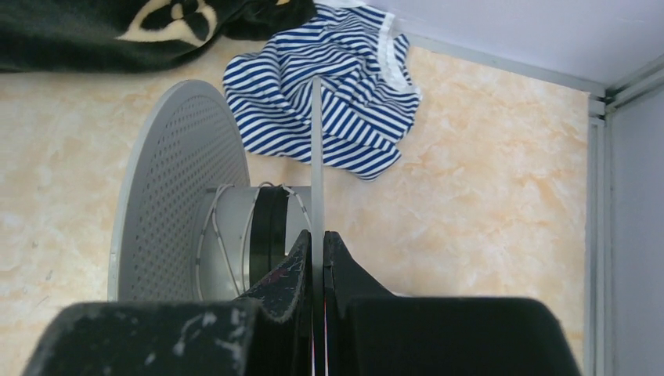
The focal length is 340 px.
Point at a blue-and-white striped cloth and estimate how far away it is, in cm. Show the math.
Pixel: (342, 48)
Edge pixels: (231, 60), (418, 105)
Span in pixels = √((418 − 231)² + (105 − 60)²) = 192 px
True span ≈ 22.9 cm
Depth = focal length × true span ÷ span in pixels = 340 × 22.9 ÷ 192 = 40.6 cm
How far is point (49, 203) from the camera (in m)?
0.371
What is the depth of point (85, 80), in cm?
40.9
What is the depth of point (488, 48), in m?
0.490
